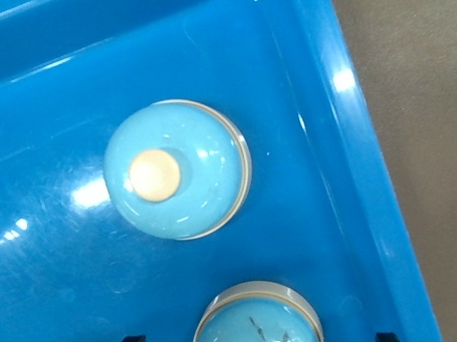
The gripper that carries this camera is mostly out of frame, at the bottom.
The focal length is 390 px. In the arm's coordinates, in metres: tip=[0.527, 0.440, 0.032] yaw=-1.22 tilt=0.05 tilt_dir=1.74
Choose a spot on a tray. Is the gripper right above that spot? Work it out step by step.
Tray: pixel (75, 42)
Where the gripper would land: (261, 339)
Error right in the picture ~ -0.086 m
Error up in the picture ~ 0.131 m
Picture right, in the arm's axes = (cos(yaw), sin(yaw)) = (cos(-1.22), sin(-1.22)) = (0.344, -0.939)
Picture up, in the arm's axes = (-sin(yaw), cos(yaw)) = (0.939, 0.344)
Move = error right * picture right + error up * picture up = -0.086 * (0.344, -0.939) + 0.131 * (0.939, 0.344) = (0.093, 0.126) m
Target = tip + move = (0.527, 0.440) + (0.093, 0.126) = (0.620, 0.566) m
Distance to move = sqrt(0.093**2 + 0.126**2) = 0.157 m
Lined up (within 0.02 m)? 0.157 >= 0.02, so no
